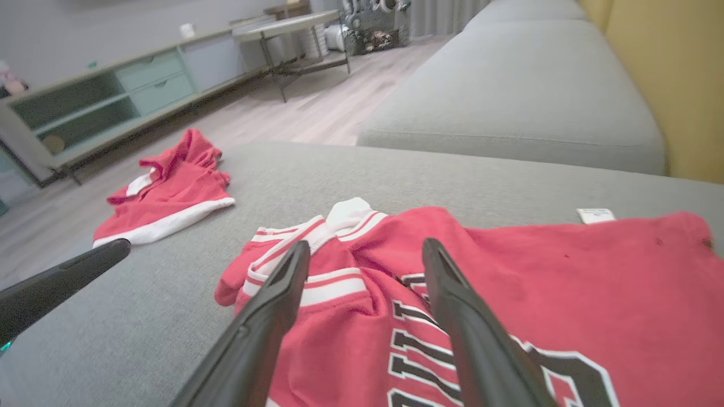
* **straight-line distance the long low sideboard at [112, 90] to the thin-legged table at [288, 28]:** 117.9 centimetres.
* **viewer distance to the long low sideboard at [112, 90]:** 168.6 centimetres.
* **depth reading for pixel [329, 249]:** 20.0 centimetres.
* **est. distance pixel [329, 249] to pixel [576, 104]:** 54.5 centimetres.
